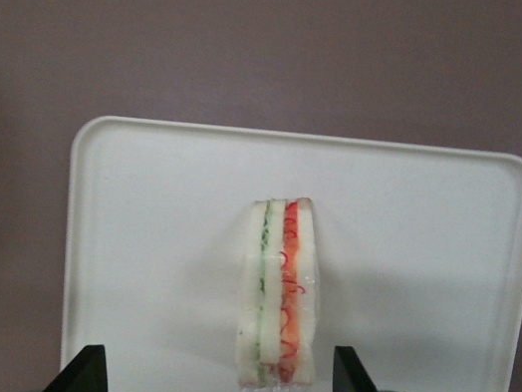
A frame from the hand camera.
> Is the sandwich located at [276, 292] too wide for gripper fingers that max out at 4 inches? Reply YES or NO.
NO
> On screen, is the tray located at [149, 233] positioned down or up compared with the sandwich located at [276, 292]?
up
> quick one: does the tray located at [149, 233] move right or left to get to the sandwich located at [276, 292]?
right
